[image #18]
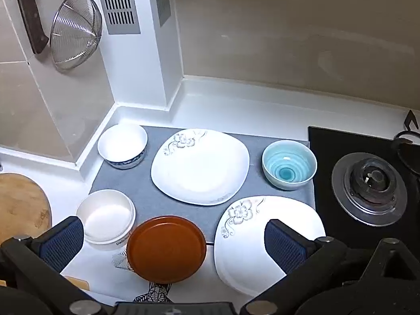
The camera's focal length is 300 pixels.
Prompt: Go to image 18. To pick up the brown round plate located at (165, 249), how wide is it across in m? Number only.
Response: 0.149

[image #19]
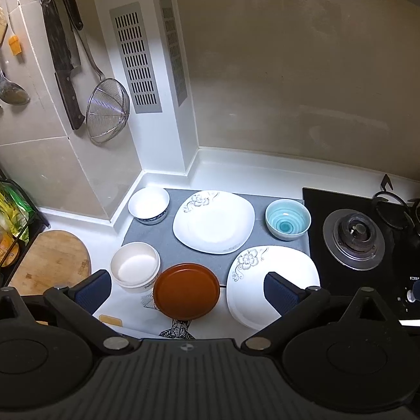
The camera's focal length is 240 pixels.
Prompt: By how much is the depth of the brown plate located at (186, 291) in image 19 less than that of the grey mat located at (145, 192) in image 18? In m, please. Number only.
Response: 0.123

